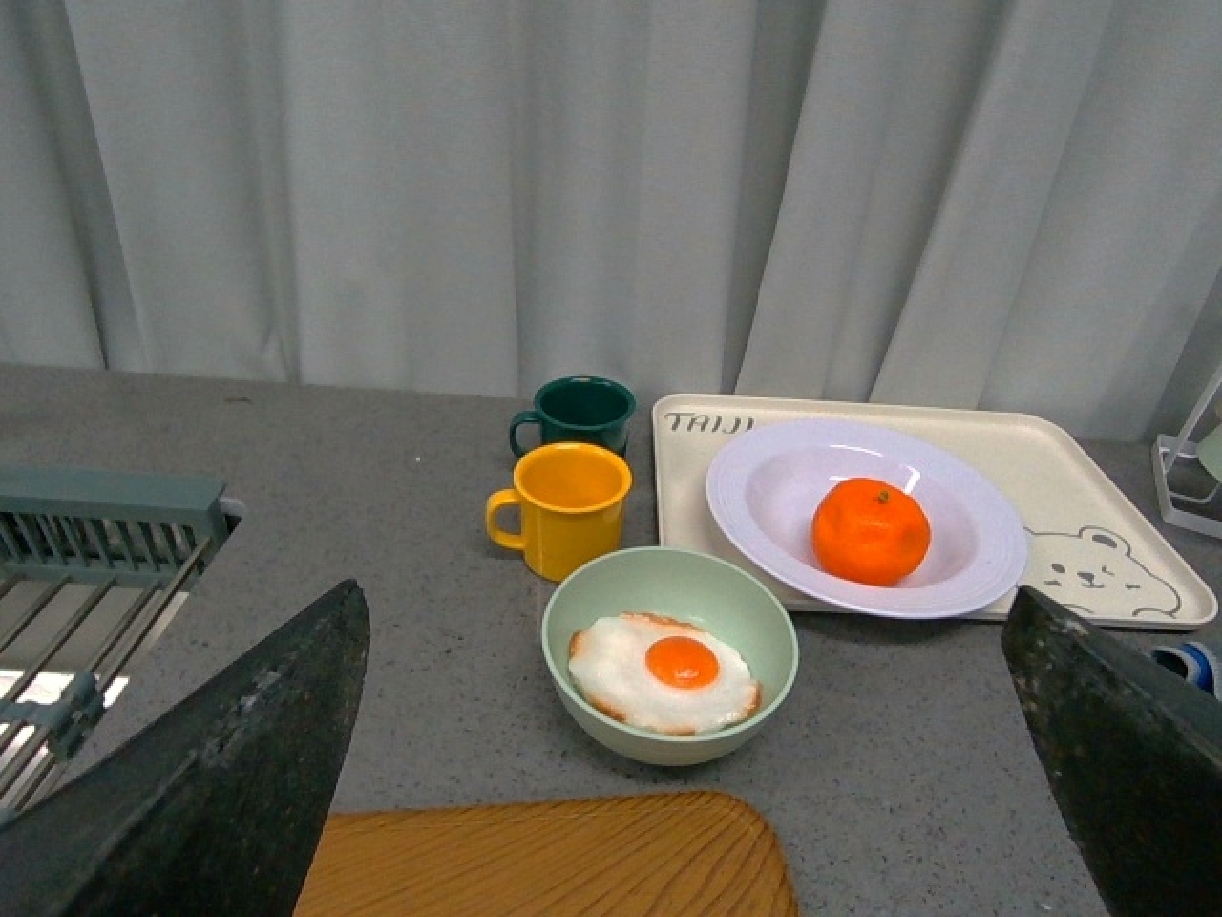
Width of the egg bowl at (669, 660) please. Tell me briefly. About 132 mm, judging by the image.
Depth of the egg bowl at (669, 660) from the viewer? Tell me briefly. 427 mm.
